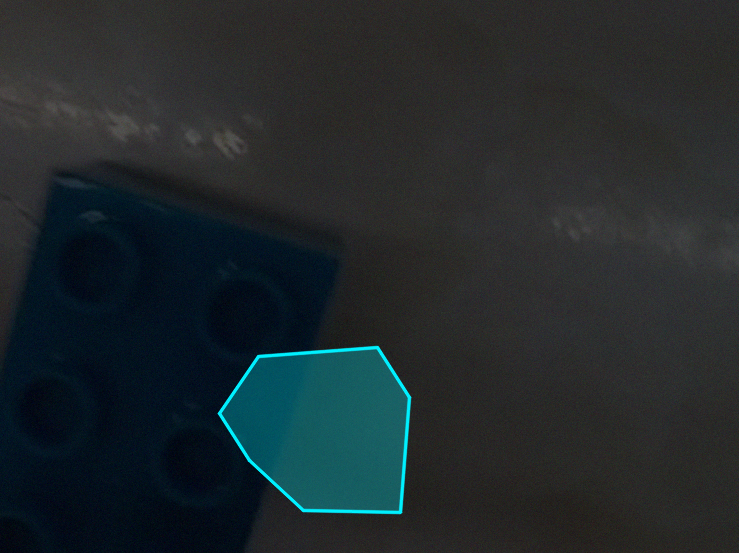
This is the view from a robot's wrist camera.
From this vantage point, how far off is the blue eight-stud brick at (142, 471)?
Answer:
I'd estimate 10.8 cm.
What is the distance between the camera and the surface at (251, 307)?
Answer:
Depth: 10.6 cm.
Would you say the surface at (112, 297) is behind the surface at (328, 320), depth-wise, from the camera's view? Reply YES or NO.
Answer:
NO
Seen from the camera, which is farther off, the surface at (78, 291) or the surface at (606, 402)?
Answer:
The surface at (606, 402) is further.
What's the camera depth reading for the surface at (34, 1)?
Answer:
Somewhere near 11.8 cm.
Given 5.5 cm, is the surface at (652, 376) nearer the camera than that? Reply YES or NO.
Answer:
NO
